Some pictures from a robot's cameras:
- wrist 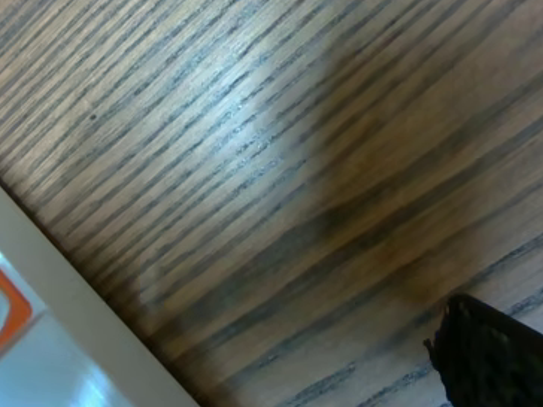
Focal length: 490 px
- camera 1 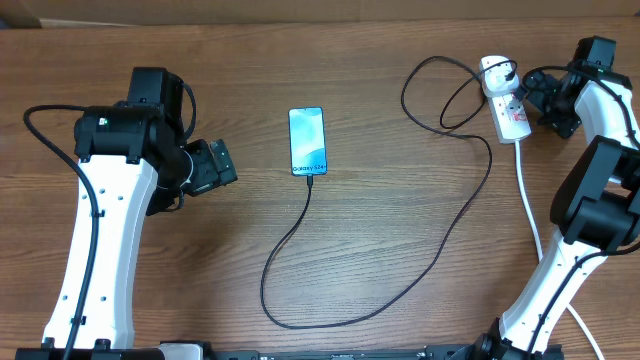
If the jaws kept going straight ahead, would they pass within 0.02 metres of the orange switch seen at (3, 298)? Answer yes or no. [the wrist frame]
no
